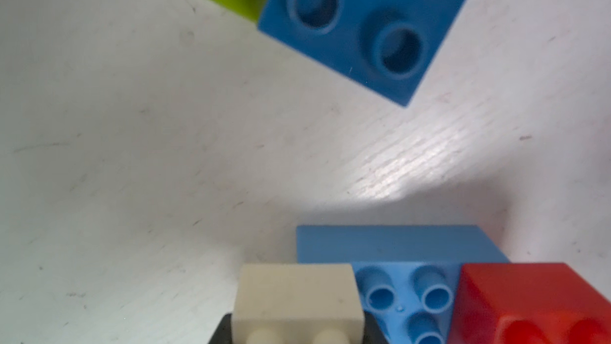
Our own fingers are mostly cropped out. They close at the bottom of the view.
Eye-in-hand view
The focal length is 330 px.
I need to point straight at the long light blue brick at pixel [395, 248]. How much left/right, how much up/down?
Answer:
For a straight-on approach to the long light blue brick at pixel [395, 248], shift the end effector 2.8 cm to the right and 1.7 cm up.
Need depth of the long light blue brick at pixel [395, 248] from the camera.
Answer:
The depth at the long light blue brick at pixel [395, 248] is 9.9 cm.
